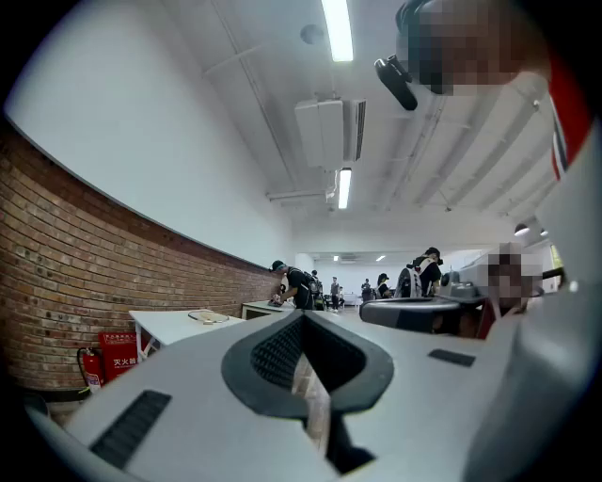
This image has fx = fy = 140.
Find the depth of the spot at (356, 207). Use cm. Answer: 417.3 cm
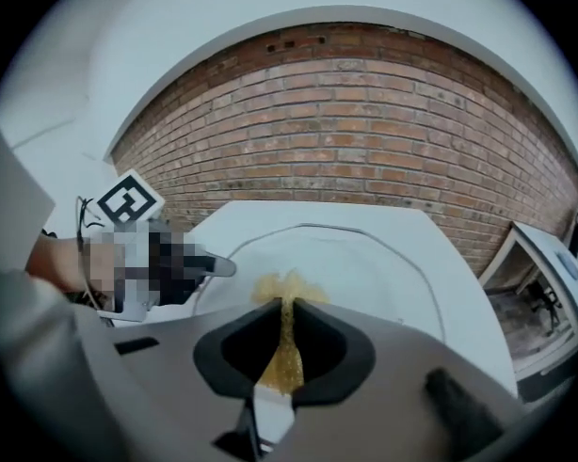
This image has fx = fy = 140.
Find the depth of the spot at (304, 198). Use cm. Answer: 65.9 cm
